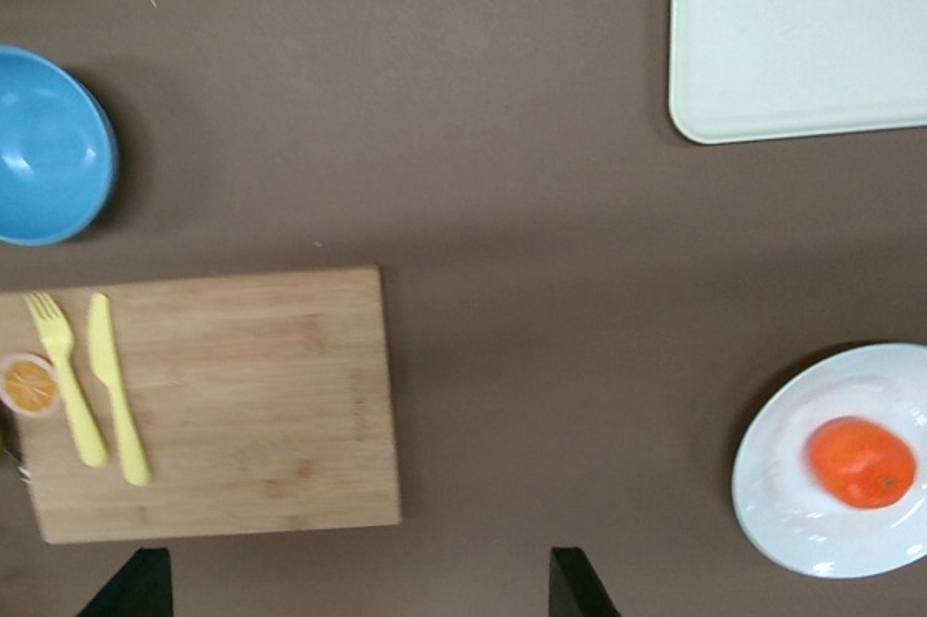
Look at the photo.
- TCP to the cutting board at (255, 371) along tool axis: 375mm
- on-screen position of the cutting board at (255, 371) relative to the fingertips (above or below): above
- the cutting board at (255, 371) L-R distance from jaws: left by 114mm
